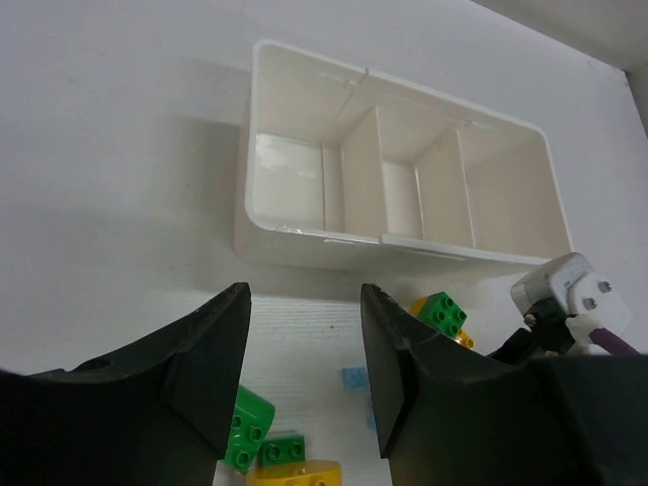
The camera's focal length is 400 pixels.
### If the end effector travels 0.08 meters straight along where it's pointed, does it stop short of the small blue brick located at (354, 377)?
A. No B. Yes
A

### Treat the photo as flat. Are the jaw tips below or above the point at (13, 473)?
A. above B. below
A

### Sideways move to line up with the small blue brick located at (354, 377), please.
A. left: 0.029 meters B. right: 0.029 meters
B

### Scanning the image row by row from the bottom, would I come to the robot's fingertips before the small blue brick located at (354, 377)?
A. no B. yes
A

